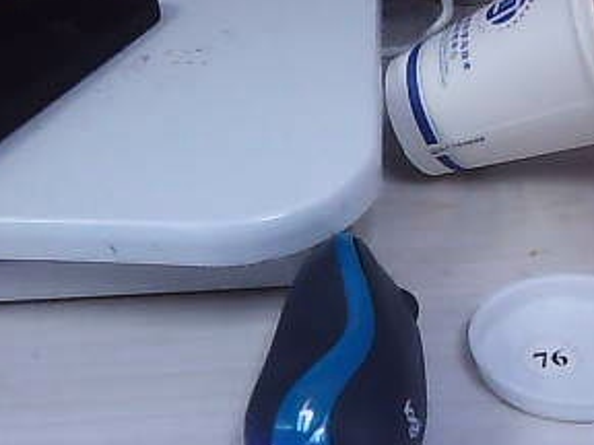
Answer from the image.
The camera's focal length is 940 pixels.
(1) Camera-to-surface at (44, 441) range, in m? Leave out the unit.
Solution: 0.308
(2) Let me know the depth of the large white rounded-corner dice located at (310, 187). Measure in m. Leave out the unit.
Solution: not in view
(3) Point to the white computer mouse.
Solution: not visible
